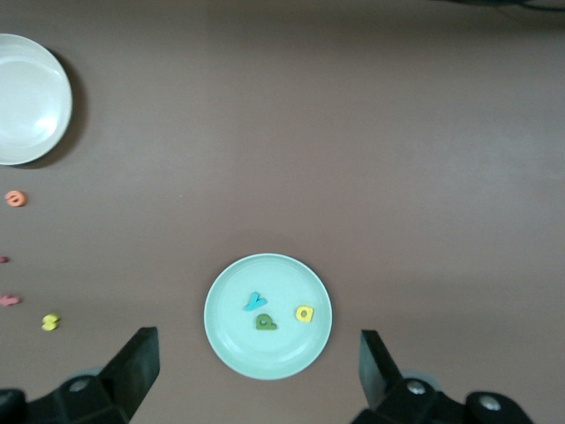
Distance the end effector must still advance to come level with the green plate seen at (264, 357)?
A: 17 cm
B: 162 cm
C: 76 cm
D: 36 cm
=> D: 36 cm
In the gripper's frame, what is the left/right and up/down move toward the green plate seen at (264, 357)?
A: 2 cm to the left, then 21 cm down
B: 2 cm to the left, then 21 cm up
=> A: 2 cm to the left, then 21 cm down
